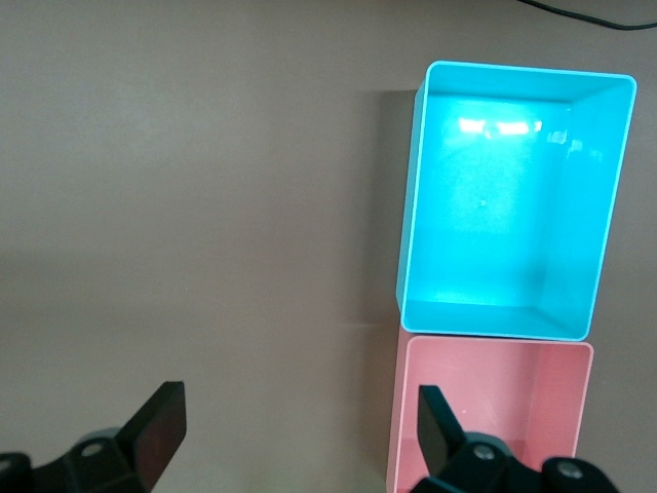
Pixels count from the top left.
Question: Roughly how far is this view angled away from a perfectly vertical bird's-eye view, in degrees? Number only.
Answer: 10

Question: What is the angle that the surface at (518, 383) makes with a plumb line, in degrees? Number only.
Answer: 89

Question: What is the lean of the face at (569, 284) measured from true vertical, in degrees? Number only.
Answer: 1

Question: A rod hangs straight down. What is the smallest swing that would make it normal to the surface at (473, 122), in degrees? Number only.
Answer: 1

